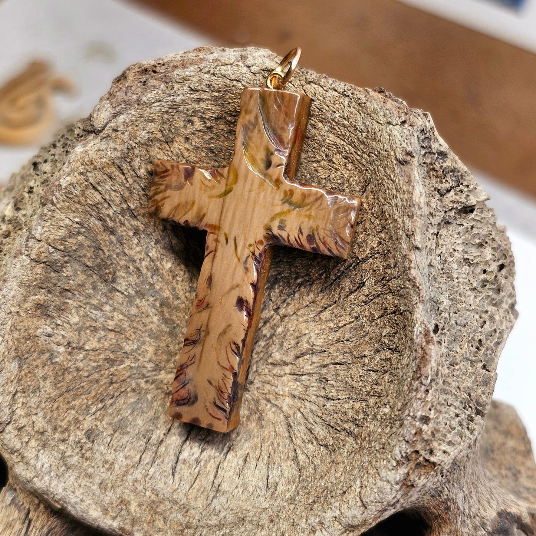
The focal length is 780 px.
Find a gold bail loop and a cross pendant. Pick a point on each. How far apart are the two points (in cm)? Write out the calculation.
Gold bail loop: at (278, 71), depth ≈ 11.6 cm
Cross pendant: at (243, 245), depth ≈ 11.6 cm
Difference in the image plane ≈ 2.6 cm
Depth difference = 11.6 − 11.6 = 0.0 cm
Total distance = √(difference in the image plane² + depth difference²) = √(2.6² + 0.0²) = 2.6 cm
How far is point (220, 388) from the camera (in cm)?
11.7
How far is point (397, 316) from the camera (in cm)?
11.3
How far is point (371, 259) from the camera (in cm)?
11.6
